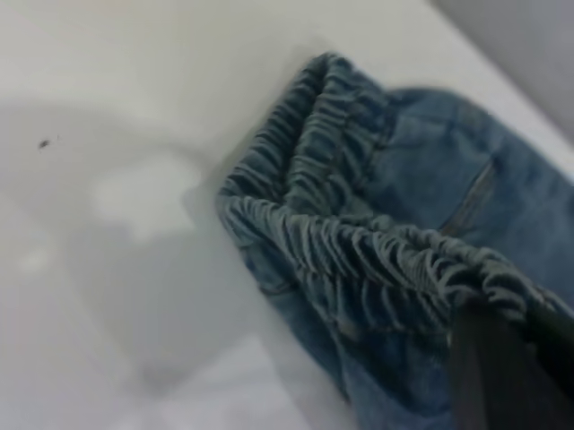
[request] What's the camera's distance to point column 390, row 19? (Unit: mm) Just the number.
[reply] 365
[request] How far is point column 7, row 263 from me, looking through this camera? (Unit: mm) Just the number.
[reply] 218
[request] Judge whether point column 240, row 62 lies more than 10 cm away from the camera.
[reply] Yes
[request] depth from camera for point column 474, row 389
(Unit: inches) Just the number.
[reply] 3.6
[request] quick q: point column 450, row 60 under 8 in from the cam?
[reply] No
